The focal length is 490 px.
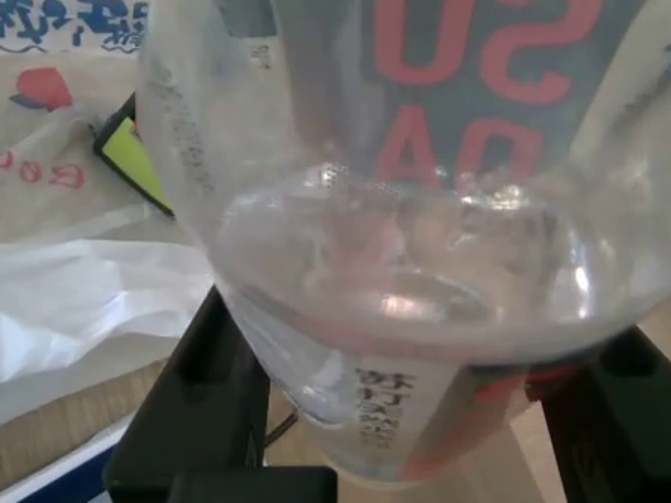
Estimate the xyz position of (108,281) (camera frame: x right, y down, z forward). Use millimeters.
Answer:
(-86, 11, 187)

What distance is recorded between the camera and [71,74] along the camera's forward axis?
0.867 ft

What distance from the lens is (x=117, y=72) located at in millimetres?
273

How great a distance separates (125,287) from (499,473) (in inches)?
15.47

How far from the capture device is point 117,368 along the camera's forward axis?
211mm

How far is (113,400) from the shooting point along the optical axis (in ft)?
0.706

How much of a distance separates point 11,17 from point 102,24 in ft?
0.126

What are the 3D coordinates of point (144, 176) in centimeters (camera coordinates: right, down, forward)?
(-10.5, -4.1, 27.2)

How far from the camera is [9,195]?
8.89 inches

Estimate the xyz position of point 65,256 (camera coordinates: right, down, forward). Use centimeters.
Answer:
(-10.4, 0.2, 19.0)

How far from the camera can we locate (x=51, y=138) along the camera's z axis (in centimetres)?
25.2

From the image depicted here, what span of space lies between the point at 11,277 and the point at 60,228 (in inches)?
2.80

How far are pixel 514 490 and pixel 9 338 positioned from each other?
444mm

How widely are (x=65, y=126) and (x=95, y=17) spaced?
0.058 meters

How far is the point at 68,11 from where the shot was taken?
0.756 feet

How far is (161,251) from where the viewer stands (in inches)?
9.42

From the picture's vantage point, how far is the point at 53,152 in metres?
0.250

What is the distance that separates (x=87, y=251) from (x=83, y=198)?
0.228 feet
